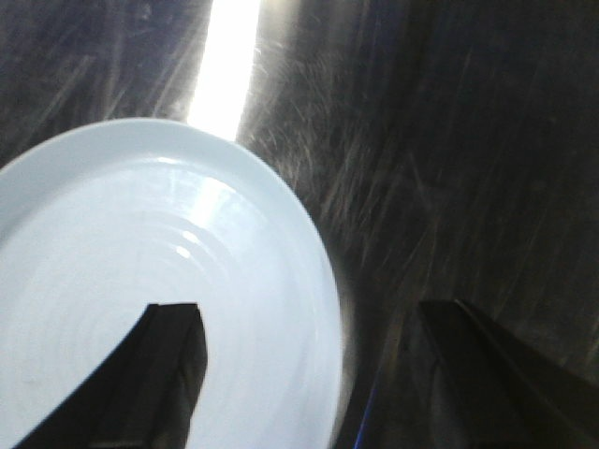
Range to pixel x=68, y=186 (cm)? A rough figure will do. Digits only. 22
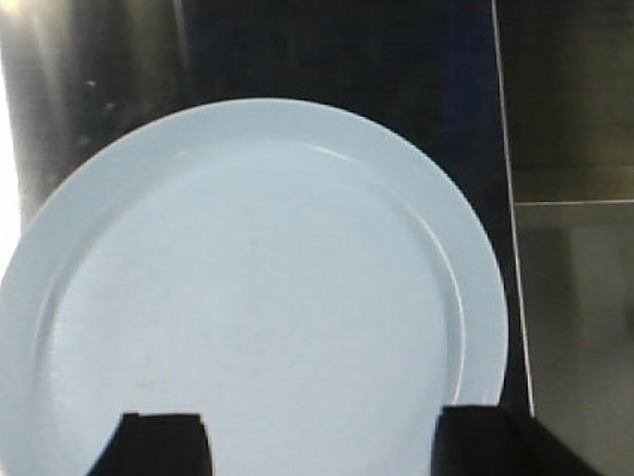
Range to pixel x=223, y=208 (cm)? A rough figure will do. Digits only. 30
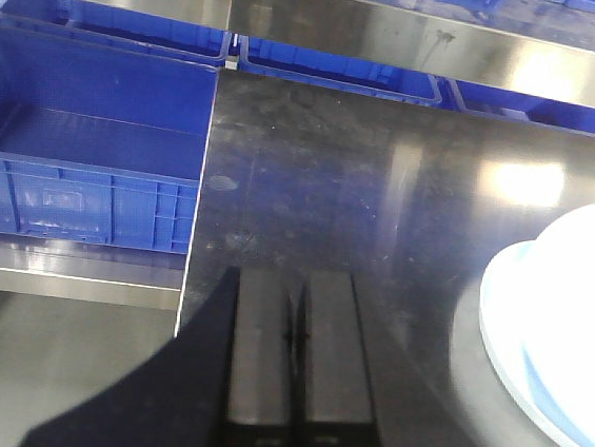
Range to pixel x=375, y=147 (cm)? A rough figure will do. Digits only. 49
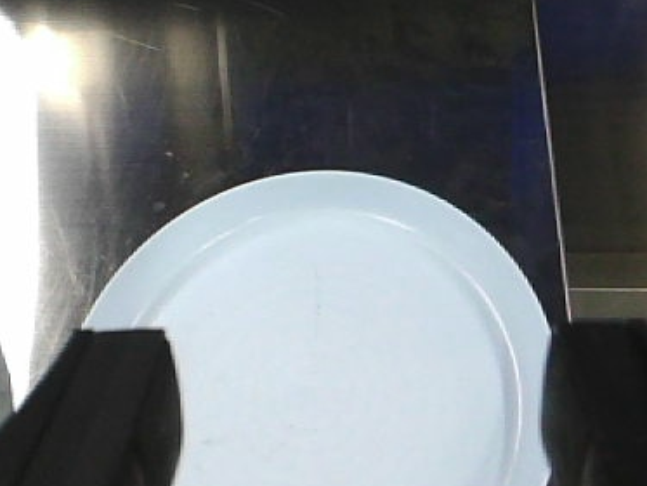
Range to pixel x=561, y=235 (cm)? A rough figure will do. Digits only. 37
